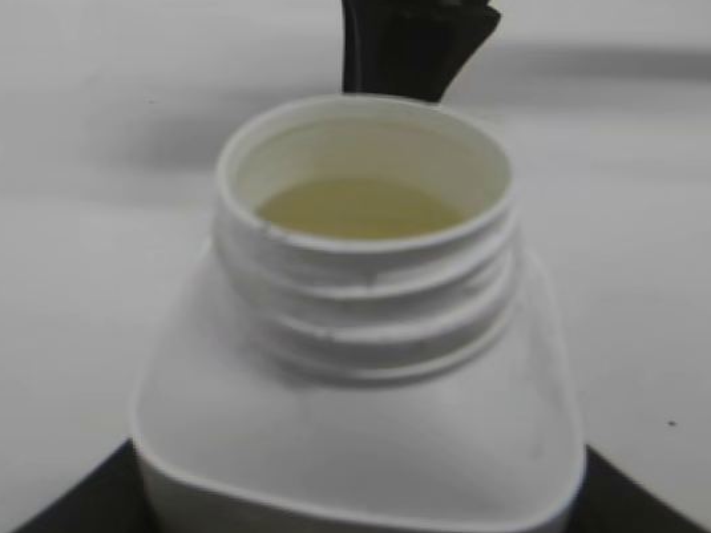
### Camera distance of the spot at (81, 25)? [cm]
37.9

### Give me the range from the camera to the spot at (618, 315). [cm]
20.4

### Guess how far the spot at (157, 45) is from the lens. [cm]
35.6

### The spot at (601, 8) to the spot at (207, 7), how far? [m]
0.234

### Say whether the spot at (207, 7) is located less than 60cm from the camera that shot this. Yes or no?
Yes

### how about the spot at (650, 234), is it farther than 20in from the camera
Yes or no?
No

